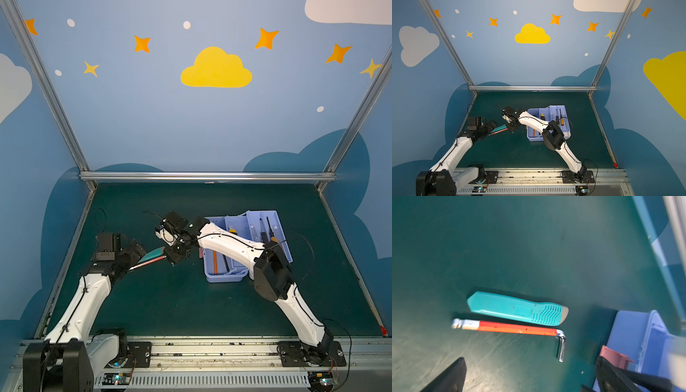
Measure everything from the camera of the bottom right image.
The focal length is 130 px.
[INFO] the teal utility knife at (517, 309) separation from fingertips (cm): 9.0
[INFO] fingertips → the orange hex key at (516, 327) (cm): 9.0
